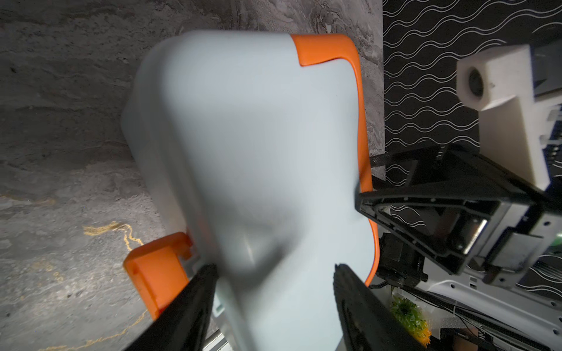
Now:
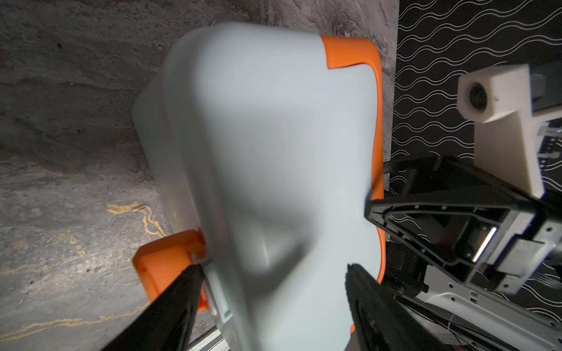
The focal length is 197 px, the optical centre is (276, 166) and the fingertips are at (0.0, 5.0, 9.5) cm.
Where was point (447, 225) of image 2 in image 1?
[441, 216]
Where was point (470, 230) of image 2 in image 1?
[463, 222]
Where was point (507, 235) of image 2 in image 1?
[500, 227]
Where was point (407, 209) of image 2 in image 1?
[397, 201]
